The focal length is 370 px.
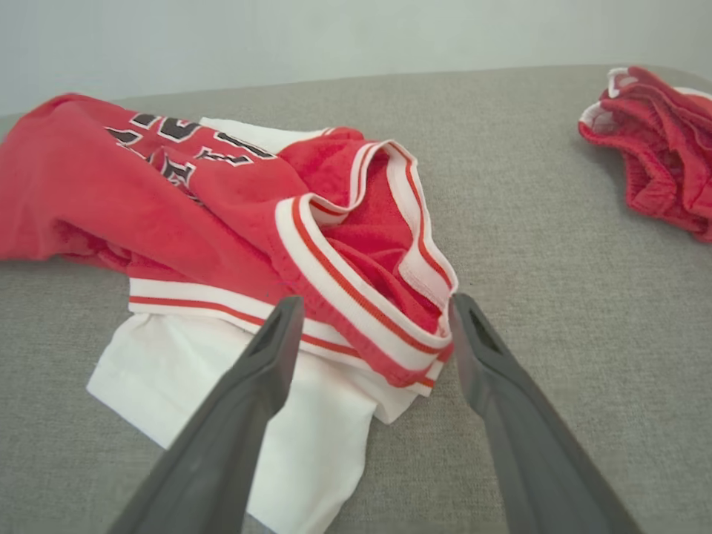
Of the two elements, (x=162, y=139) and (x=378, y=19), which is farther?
(x=378, y=19)

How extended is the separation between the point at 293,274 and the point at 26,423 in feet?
0.520

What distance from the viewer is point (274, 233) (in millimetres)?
148

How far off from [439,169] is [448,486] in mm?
192

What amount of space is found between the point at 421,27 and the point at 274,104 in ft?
0.964

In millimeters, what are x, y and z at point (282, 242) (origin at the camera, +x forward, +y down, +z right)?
(144, -9, -28)

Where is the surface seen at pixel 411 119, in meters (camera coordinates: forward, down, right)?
(0.299, -0.121, 0.045)

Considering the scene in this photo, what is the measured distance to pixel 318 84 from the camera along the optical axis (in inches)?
15.06

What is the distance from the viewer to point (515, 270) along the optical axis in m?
0.186

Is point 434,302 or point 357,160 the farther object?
point 357,160

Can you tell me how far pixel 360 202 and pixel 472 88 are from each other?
21.0 cm

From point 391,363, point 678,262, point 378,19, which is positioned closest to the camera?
point 391,363

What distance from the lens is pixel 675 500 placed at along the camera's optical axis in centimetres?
11.6

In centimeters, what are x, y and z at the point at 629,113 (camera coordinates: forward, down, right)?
(21.2, -9.6, 16.9)

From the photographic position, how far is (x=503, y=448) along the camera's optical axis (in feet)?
0.216

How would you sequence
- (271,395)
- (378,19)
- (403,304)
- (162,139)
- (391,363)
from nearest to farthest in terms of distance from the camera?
(271,395)
(391,363)
(403,304)
(162,139)
(378,19)

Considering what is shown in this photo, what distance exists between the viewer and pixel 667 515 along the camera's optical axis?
11.4 centimetres

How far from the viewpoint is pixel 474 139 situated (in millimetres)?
268

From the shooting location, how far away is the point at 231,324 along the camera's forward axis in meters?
0.179

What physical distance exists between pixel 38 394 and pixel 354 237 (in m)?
0.178

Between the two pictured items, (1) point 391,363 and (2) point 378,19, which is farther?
(2) point 378,19

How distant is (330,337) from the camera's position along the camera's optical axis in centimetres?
15.2

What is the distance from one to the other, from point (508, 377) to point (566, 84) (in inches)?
14.10
